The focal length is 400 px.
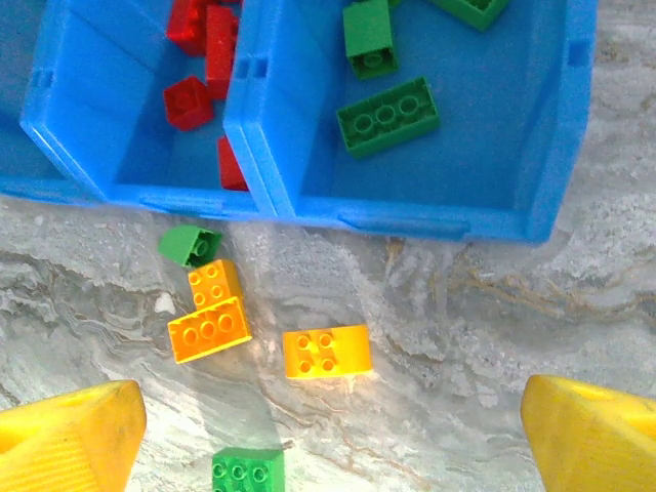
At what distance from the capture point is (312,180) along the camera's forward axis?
26.2cm

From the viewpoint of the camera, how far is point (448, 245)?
270 millimetres

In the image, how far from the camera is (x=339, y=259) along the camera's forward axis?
0.961 ft

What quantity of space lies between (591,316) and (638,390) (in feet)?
0.150

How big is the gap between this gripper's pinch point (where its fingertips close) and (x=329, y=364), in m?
0.173

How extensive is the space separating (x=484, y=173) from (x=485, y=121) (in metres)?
0.037

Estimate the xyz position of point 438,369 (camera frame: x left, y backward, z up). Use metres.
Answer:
(-0.071, -0.262, -0.081)

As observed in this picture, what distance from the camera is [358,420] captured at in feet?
0.897

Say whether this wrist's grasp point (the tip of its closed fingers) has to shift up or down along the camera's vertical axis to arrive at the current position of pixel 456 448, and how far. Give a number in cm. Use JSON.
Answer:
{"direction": "down", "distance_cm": 9.3}

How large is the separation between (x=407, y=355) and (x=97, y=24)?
31.1 cm

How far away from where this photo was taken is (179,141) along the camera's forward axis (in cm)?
34.6

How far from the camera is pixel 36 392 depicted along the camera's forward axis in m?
0.368

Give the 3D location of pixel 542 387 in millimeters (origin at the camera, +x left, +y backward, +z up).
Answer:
(-46, -86, -31)

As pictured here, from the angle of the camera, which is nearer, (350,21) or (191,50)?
(350,21)

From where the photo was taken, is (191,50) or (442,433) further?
(191,50)

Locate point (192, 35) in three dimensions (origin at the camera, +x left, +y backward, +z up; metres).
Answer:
(0.113, -0.326, 0.174)

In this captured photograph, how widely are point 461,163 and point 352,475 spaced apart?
8.83 inches

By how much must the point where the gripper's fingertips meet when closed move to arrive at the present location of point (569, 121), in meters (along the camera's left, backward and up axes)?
(-0.092, -0.060, 0.084)

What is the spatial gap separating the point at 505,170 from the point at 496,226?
0.234 ft

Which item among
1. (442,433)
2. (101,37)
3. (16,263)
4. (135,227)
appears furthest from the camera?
(16,263)

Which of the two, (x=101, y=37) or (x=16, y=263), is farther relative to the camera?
(x=16, y=263)

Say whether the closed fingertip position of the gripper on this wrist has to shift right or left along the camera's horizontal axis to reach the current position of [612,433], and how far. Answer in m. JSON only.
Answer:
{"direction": "right", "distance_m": 0.046}

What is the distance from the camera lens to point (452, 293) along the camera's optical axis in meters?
0.265

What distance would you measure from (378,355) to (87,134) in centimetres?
24.9

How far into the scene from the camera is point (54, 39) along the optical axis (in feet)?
0.828

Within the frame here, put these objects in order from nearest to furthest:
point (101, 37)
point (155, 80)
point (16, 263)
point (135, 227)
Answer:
point (101, 37)
point (155, 80)
point (135, 227)
point (16, 263)

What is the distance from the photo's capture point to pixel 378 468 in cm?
26.5
